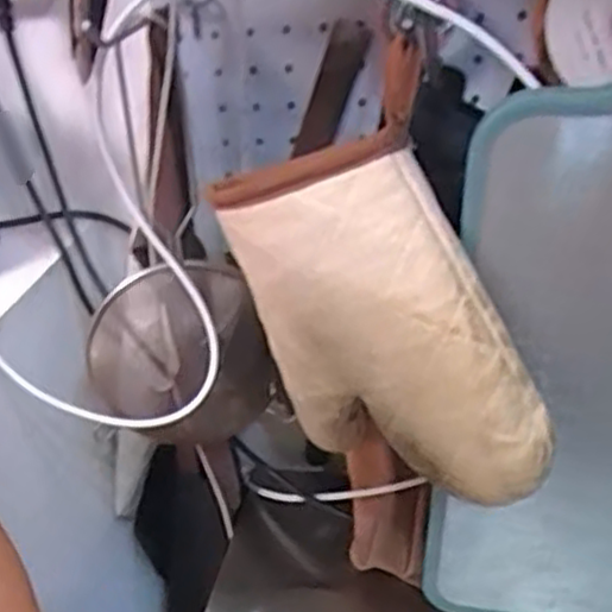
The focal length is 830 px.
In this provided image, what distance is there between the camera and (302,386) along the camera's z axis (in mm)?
490

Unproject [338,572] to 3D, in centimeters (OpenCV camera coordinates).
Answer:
(2.6, 21.2, 65.2)

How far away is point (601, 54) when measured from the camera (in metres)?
0.50

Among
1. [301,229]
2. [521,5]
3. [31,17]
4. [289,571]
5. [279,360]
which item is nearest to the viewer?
[301,229]

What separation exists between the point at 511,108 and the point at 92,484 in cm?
45.3

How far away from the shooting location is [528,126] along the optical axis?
405 millimetres

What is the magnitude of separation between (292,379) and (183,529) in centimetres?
28.5

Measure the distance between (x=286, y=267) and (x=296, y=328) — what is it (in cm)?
4.1

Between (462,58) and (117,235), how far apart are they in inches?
12.15

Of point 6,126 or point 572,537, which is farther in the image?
point 6,126

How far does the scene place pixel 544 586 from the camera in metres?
0.55

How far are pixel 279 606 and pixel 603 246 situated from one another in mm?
458

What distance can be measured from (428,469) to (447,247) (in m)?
0.12

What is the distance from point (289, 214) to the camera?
424 mm

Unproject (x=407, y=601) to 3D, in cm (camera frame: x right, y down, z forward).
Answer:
(7.4, 21.7, 60.4)

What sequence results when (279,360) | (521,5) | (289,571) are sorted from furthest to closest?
1. (289,571)
2. (521,5)
3. (279,360)

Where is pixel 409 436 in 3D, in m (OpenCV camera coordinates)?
(0.054, 0.069, 0.442)

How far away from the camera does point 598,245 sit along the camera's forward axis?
0.43 metres

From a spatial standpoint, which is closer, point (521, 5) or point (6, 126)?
point (521, 5)

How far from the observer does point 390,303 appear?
1.351 feet

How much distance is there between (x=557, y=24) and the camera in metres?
0.50

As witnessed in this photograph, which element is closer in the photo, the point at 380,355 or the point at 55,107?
the point at 380,355

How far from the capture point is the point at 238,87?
0.62 meters
